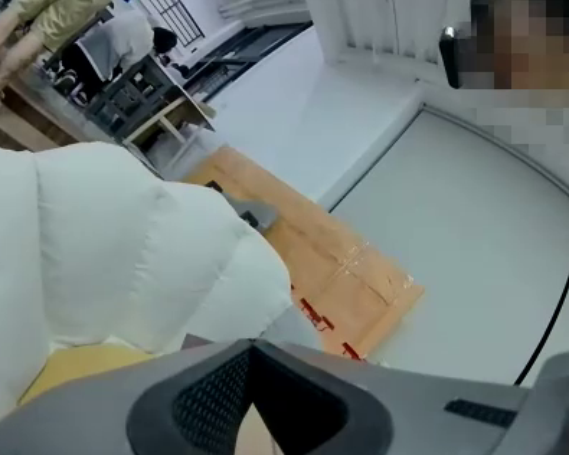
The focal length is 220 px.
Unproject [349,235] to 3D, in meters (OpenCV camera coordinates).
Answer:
(0.368, 0.044, 1.230)

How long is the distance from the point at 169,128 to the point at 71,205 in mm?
1906

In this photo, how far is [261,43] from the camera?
435.5 cm

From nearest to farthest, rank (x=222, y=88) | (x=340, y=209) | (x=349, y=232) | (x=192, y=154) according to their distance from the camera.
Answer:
(x=349, y=232)
(x=340, y=209)
(x=192, y=154)
(x=222, y=88)

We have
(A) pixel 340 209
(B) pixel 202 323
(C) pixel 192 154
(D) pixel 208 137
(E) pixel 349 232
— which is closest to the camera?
(B) pixel 202 323

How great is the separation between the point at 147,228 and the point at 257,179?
4.320ft

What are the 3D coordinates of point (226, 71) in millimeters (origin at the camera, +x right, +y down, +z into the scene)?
(-1103, -3290, 3896)

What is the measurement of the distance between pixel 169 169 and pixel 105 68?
3.422 feet

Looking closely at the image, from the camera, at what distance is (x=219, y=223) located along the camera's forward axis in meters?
0.43

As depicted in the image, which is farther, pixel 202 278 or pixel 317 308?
pixel 317 308

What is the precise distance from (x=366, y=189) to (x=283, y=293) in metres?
1.32

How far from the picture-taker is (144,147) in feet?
7.84

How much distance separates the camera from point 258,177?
5.265 ft

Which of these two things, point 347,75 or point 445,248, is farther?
point 347,75

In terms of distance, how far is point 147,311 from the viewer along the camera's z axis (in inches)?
12.73

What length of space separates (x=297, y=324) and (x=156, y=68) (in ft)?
7.12

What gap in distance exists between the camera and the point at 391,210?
1468 millimetres

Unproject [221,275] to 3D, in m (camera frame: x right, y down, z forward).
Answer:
(-0.130, 0.101, 0.430)

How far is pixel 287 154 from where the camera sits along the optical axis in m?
1.70

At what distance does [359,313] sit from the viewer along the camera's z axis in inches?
40.71

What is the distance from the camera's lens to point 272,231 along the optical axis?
53.91 inches

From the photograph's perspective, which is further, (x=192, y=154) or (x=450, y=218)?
(x=192, y=154)

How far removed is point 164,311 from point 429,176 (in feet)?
5.95
